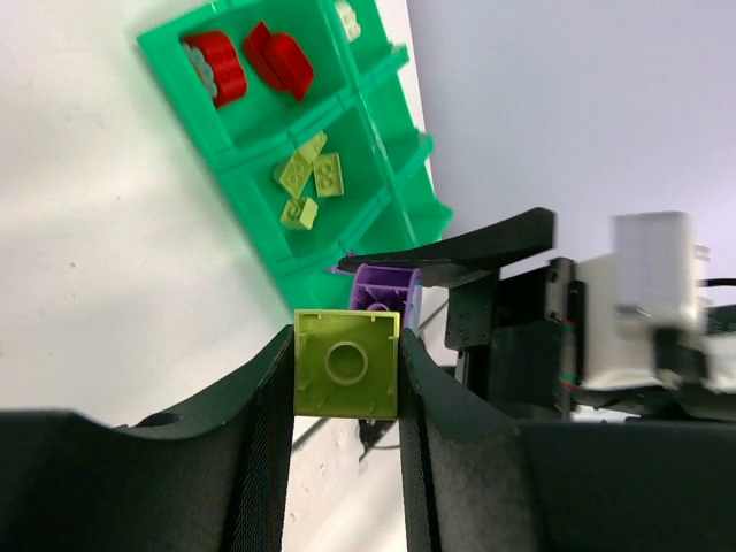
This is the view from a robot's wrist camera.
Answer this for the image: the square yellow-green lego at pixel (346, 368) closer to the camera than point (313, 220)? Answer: yes
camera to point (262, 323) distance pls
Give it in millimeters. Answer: About 493 millimeters from the camera.
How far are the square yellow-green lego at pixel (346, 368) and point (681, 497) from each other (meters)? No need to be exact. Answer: About 0.11 meters.
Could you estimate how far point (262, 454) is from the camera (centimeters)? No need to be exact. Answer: Around 9 centimeters.
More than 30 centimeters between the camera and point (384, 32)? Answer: yes
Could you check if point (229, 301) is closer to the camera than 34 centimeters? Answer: no
